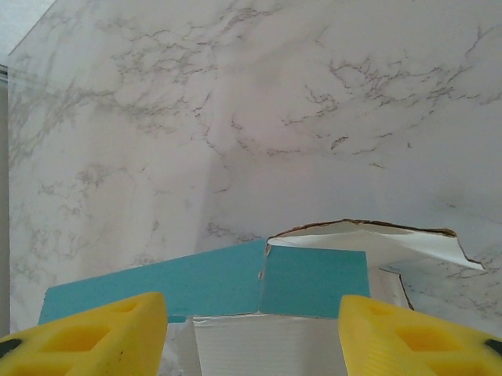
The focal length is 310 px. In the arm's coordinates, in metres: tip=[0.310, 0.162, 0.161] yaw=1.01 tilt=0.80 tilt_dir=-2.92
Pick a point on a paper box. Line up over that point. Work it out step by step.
Paper box: pixel (259, 301)
Spot straight below the gripper: (310, 287)
Gap right in the image ~ -0.017 m
Gap up in the image ~ -0.006 m
Image right, in the arm's axes = (cos(yaw), sin(yaw)) = (cos(1.01), sin(1.01)) = (0.532, 0.847)
Image up, in the arm's axes = (-sin(yaw), cos(yaw)) = (-0.847, 0.532)
Move = gap right * image right + gap up * image up = -0.017 * (0.532, 0.847) + (-0.006) * (-0.847, 0.532) = (-0.004, -0.018) m
Goal = tip + move = (0.310, 0.162) + (-0.004, -0.018) = (0.306, 0.144) m
Length of the move = sqrt((-0.004)**2 + (-0.018)**2) = 0.018 m
Lined up to begin with (within 0.02 m)? 0.018 < 0.02, so yes
